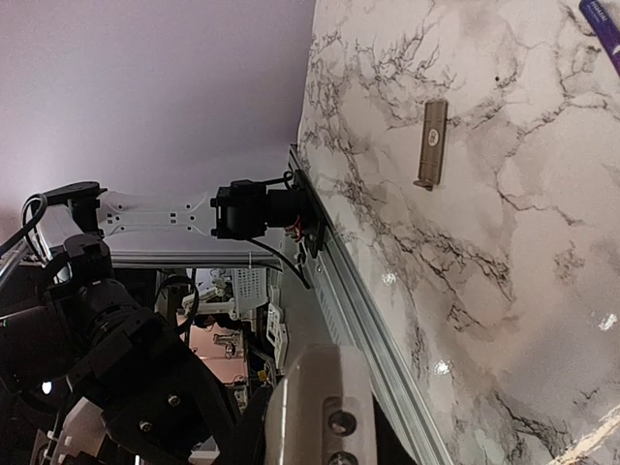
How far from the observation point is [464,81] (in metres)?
0.171

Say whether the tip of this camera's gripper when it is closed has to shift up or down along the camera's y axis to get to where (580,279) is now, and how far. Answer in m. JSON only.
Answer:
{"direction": "up", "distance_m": 0.031}

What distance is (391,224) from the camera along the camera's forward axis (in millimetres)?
270

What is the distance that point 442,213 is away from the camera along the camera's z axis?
202 millimetres

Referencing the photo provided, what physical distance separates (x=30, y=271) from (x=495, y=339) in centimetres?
100.8

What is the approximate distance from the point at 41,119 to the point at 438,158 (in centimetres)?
78.3

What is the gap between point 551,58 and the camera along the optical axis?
0.106 meters

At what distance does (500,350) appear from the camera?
14.4 centimetres

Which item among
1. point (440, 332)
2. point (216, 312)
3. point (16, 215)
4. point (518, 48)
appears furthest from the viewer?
point (216, 312)

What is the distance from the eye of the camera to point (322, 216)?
46.3 cm

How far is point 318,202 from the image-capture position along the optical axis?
0.494 meters

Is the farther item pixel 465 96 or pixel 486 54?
pixel 465 96

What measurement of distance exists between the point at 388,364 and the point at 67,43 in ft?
2.543

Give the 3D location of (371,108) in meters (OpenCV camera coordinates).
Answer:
(0.067, -0.117, 0.305)

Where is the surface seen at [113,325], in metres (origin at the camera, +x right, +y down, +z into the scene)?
(-0.119, 0.060, 0.182)

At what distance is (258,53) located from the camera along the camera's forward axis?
58.3cm

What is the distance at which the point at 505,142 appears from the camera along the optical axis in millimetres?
144

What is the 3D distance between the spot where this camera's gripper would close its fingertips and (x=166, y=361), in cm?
9.4

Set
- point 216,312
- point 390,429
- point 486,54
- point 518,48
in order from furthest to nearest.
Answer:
point 216,312 > point 486,54 > point 518,48 > point 390,429

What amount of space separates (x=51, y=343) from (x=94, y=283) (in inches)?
2.54

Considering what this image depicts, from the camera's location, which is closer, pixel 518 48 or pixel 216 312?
pixel 518 48

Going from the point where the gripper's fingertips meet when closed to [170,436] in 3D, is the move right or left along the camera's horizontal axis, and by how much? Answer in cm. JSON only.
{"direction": "left", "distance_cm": 7.2}

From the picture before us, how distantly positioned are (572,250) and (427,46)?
0.562 ft

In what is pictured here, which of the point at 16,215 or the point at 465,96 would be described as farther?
the point at 16,215

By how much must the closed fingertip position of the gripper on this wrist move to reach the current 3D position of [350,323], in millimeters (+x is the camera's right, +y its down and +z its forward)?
(51, 53, 267)

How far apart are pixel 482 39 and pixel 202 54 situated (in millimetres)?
562

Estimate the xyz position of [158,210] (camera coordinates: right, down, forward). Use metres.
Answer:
(-0.212, -0.028, 0.461)
